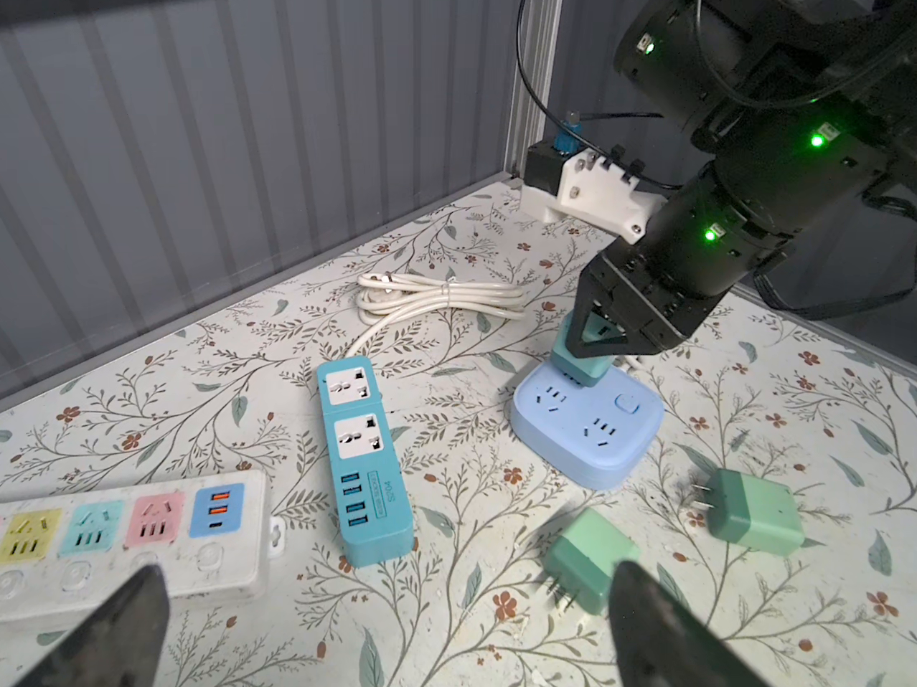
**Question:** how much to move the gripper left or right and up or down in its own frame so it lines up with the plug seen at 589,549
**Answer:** right 13.0 centimetres, then down 17.3 centimetres

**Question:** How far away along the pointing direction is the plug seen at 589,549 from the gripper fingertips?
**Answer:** 14.8 centimetres

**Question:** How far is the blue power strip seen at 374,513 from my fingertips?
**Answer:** 24.4 centimetres

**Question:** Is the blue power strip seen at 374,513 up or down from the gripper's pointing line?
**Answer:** down

